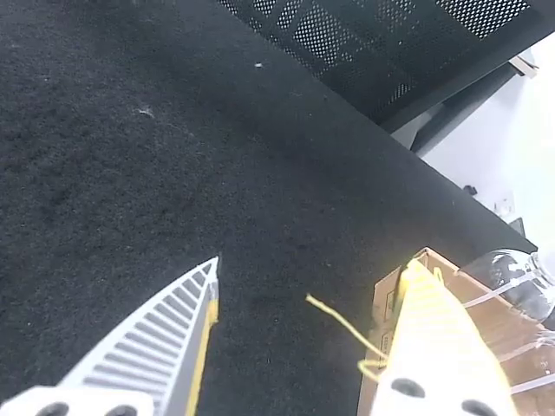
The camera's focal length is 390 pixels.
Q1. Which is nearest the camera out of point column 346, row 178 and point column 284, row 378?
A1. point column 284, row 378

Q2. Range to point column 544, row 320?
A2. 188 mm

Q3. Not the pixel distance, the real one: how far is point column 544, row 320 from point column 175, row 89?
A3. 271 mm

Q4. What's the range from the camera to point column 373, row 237?
A4. 310 mm

Q5. Tell me the distance between point column 242, row 400 and point column 373, row 237.
A5. 167 mm

Q6. Answer this for the image: point column 242, row 400 closer to the camera than point column 175, row 89?
A6. yep

Q7. What's the camera's distance to point column 38, row 97?
A7. 238 mm

Q8. Please estimate how far point column 284, row 378 lies from point column 38, row 97.
A8. 215 mm

